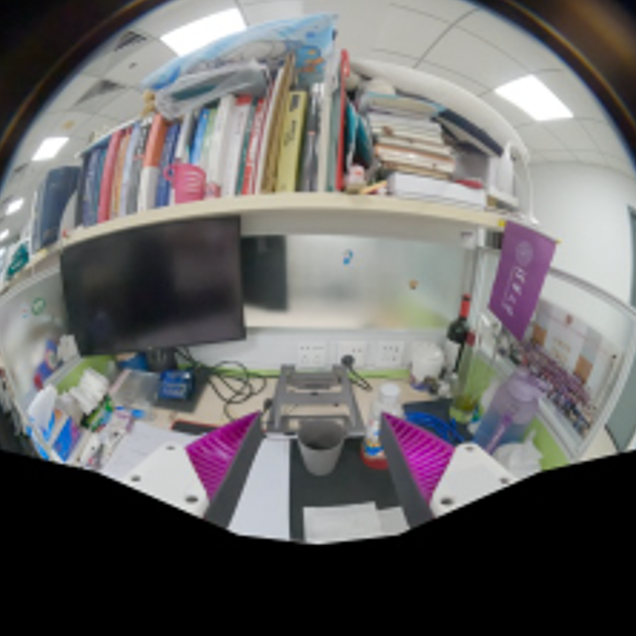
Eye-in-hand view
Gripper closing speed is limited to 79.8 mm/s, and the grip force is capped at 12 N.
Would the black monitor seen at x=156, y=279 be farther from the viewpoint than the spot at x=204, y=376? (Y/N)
N

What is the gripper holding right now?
Nothing; its jaws are open.

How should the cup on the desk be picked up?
Grip its sides gently and keep it upright.

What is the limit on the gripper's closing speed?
The gripper's closing speed is limited to 79.8 mm/s.

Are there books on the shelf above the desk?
Yes, the shelf is filled with books.

